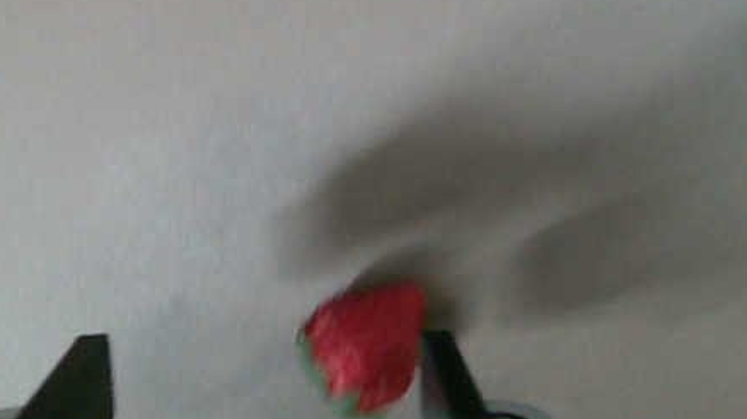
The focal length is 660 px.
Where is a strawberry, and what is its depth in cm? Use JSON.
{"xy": [360, 339], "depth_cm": 15.9}
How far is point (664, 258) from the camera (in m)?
0.156
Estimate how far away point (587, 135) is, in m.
0.158
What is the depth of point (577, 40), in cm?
15.5
